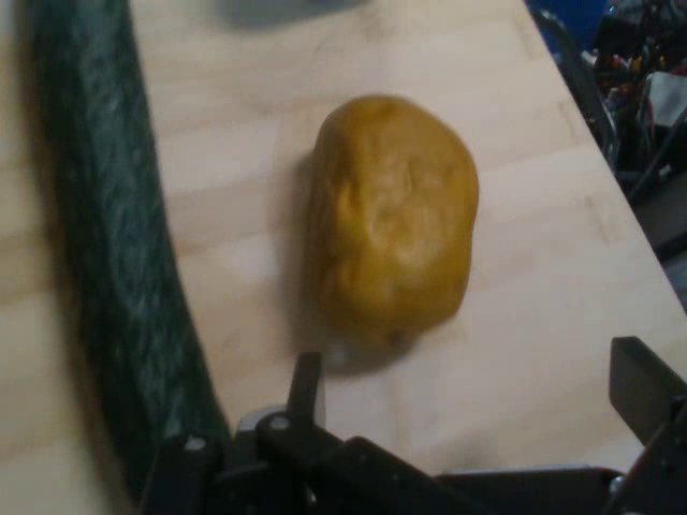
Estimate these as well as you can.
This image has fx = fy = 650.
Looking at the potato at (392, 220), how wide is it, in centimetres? 5.9 centimetres.
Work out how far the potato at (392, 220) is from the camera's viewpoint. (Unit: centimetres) 21.4 centimetres.
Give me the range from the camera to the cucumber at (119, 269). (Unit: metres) 0.207 metres.
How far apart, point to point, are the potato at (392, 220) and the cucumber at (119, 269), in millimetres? 89 millimetres.
